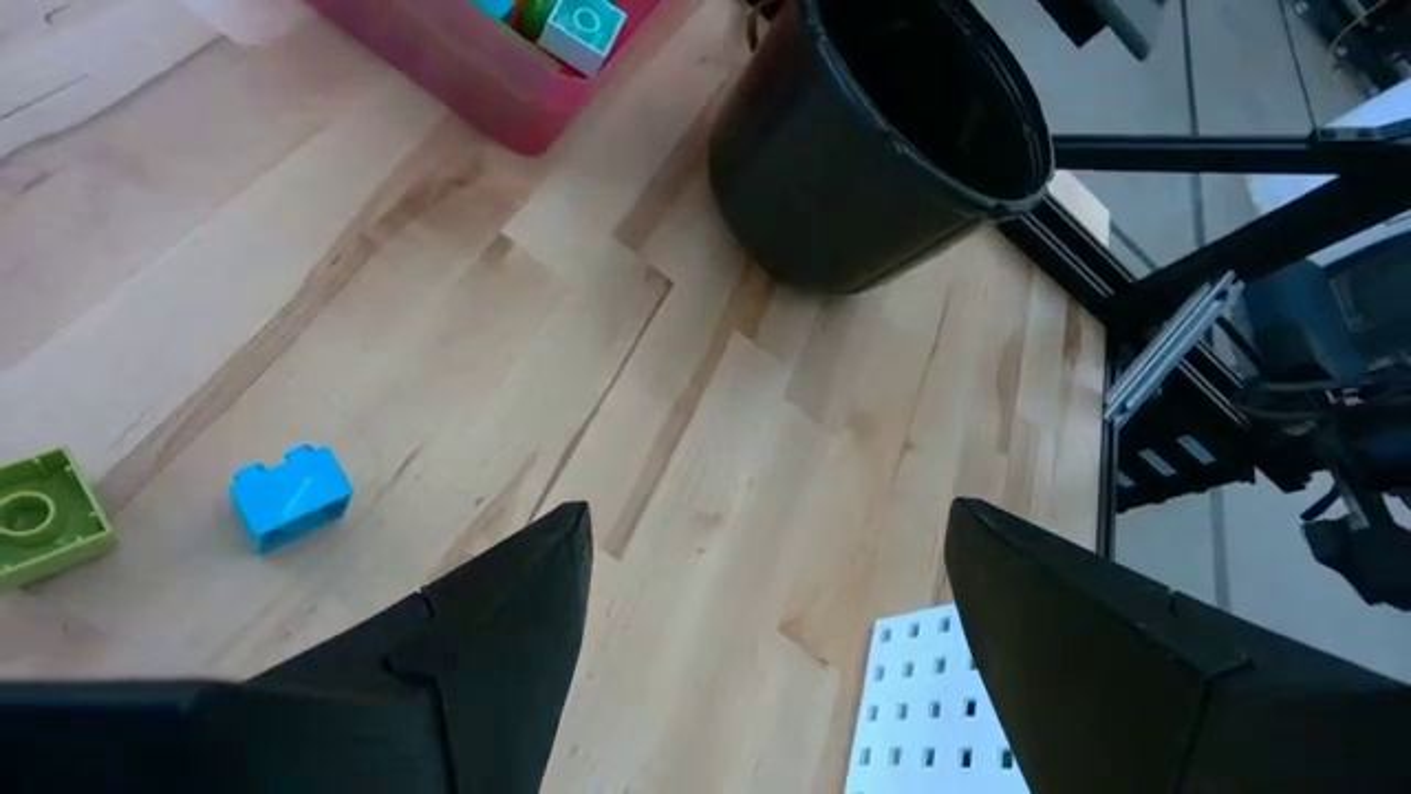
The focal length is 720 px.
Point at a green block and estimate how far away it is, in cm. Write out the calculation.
Position in the image: (40, 519)
Endpoints: (26, 459), (61, 571)
Size in pixels = √((61 − 26)² + (571 − 459)²) = 117 px
True size ≈ 3.5 cm
Distance from the camera = focal length × true size ÷ size in pixels = 720 × 3.5 ÷ 117 = 21.5 cm
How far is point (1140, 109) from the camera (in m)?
3.343
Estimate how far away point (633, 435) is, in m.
0.350
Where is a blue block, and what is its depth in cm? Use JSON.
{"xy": [292, 495], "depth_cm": 23.6}
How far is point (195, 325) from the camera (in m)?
0.268
